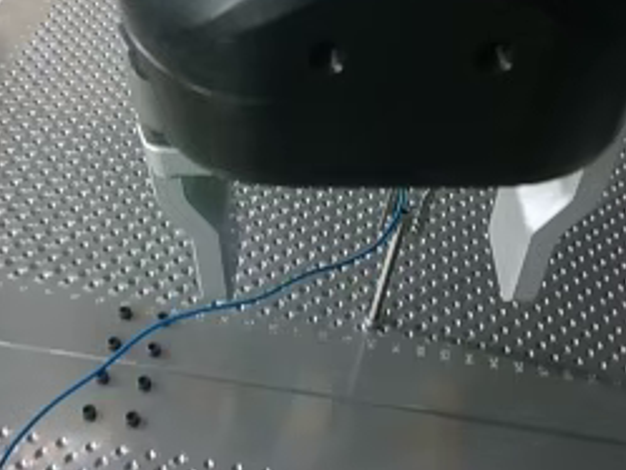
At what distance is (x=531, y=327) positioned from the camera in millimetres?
645

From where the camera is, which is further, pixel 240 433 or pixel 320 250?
pixel 320 250

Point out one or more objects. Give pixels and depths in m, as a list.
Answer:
- thin post (390, 265): 0.579 m

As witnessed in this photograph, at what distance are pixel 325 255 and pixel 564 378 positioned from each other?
0.223 m

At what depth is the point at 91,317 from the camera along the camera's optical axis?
0.593 metres

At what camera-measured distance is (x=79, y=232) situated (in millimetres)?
654

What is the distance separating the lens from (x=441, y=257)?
0.690 metres

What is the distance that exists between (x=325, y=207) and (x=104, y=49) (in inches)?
13.03

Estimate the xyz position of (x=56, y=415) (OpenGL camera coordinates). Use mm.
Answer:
(-178, -126, -530)

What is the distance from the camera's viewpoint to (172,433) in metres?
0.532

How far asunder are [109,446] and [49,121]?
366 millimetres

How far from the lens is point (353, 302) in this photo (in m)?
0.639

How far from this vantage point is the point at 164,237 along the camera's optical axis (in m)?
0.664

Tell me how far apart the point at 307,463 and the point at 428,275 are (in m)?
0.217

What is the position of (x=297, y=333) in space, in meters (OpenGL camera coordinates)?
(-0.012, -0.079, -0.609)

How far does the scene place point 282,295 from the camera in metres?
0.635

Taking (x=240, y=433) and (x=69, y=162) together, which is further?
(x=69, y=162)

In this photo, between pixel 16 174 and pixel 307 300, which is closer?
pixel 307 300
